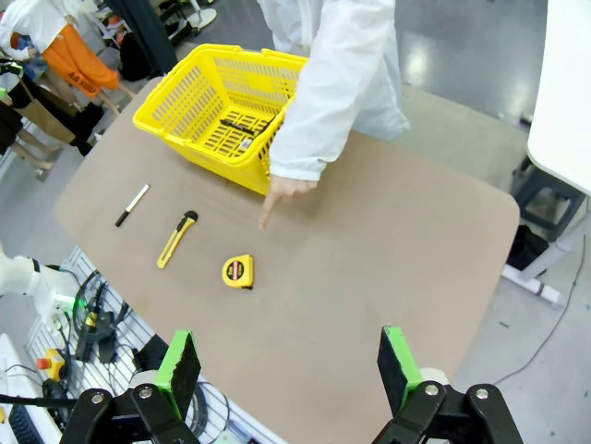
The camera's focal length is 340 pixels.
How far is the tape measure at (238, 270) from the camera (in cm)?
63.8
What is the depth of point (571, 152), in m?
0.57
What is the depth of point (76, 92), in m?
2.55
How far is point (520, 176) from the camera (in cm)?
144.4
